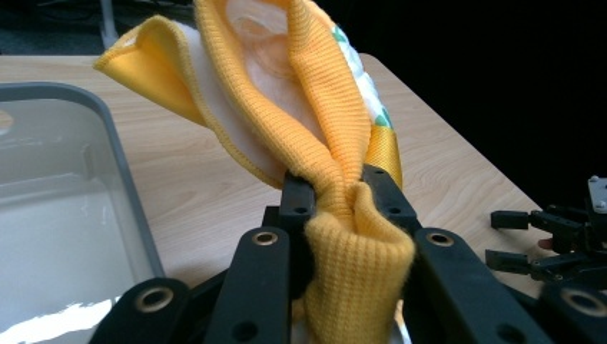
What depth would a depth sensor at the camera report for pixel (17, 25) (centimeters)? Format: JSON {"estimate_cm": 129.3}
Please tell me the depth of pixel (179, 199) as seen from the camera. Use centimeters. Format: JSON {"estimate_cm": 28.3}
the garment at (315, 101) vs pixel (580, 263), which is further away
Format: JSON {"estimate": "pixel (580, 263)"}
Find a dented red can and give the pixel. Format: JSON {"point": null}
